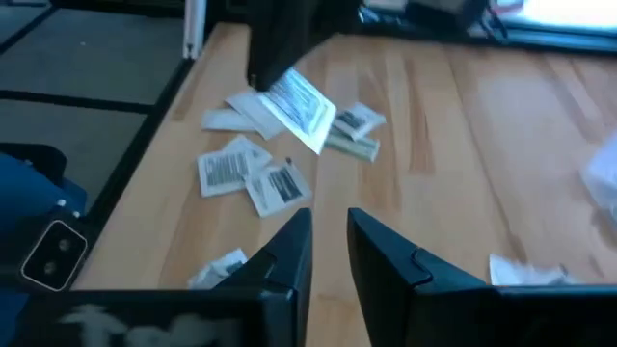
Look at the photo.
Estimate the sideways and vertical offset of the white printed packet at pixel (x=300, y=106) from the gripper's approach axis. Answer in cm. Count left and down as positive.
[1.4, -3.0]
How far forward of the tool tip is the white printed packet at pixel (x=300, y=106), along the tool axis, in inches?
2.6
